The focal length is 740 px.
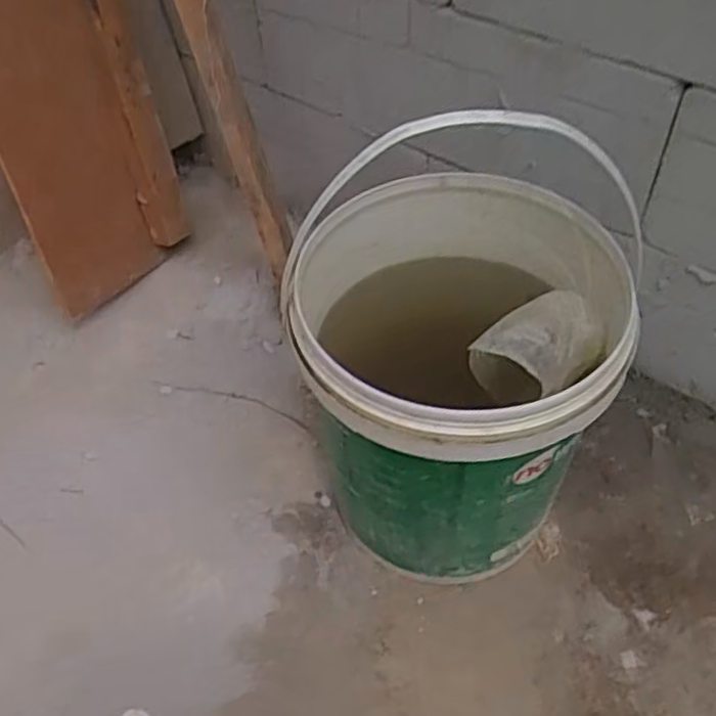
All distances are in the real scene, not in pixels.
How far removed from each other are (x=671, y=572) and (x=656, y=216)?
0.405m

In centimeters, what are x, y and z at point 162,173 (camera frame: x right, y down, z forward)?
(-28.7, -27.1, 108.4)

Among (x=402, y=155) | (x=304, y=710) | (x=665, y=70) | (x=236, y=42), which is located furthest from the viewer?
(x=236, y=42)

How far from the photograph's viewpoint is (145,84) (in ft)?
3.389

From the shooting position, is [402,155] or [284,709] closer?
[284,709]

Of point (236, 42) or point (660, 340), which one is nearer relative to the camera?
point (660, 340)

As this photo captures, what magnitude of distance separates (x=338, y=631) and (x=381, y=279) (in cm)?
39.3

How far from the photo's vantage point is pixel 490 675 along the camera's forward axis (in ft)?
2.598

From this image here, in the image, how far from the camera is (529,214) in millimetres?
746

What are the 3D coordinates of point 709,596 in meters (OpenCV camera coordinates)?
(0.394, 0.268, 0.829)

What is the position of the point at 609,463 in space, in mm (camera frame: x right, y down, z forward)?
(316, 133, 931)

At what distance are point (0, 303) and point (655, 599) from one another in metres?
1.036

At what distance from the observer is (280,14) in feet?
3.142

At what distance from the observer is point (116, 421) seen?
1033 millimetres

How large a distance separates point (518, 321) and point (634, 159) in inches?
9.63

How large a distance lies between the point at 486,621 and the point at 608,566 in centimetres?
15.8

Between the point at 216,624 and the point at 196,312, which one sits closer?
the point at 216,624

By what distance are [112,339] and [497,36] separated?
0.697 metres

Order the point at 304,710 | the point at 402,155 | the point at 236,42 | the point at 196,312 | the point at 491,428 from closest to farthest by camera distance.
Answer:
the point at 491,428, the point at 304,710, the point at 402,155, the point at 236,42, the point at 196,312

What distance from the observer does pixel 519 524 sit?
2.473ft

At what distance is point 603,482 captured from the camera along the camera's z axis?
3.008 feet

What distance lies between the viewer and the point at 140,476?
0.965m

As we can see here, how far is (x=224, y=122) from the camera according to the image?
1.029 metres
